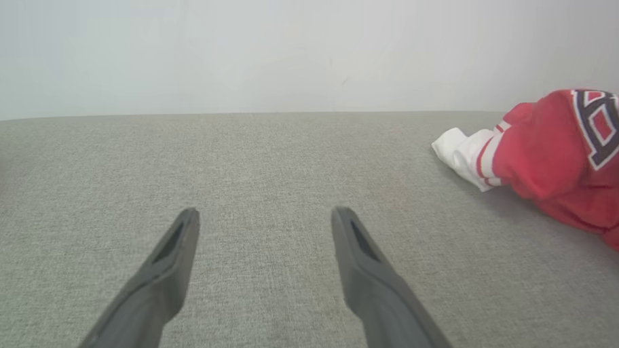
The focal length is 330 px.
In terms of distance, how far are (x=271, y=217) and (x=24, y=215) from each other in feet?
0.610

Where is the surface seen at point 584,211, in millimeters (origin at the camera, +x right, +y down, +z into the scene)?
(203, 29, 262)

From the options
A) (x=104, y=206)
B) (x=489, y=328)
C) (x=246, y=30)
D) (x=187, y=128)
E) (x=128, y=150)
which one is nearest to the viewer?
(x=489, y=328)

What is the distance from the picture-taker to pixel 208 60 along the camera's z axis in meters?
0.553

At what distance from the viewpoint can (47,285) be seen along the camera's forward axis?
166 millimetres

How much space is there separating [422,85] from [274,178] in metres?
0.493

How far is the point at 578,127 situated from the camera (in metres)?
0.238

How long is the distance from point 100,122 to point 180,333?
313 mm

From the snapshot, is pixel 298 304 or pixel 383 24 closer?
pixel 298 304

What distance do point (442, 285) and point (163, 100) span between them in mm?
529

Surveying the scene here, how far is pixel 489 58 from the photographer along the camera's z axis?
2.236ft

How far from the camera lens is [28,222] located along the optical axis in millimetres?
204

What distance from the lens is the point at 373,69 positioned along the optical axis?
0.636m

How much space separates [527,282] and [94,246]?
28.6 centimetres

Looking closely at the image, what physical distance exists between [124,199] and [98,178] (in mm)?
44

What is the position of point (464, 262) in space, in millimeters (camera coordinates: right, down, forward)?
(104, 60, 229)

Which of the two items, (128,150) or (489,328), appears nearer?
(489,328)

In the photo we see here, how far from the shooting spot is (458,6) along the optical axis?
621 millimetres

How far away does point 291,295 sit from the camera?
0.186 m

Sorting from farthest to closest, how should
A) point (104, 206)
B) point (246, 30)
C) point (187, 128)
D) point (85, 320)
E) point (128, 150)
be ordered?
point (246, 30) > point (187, 128) > point (128, 150) > point (104, 206) > point (85, 320)

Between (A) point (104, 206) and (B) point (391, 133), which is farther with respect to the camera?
(B) point (391, 133)

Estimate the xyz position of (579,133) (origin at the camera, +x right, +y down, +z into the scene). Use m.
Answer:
(0.177, -0.026, 0.237)

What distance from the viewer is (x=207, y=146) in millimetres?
323
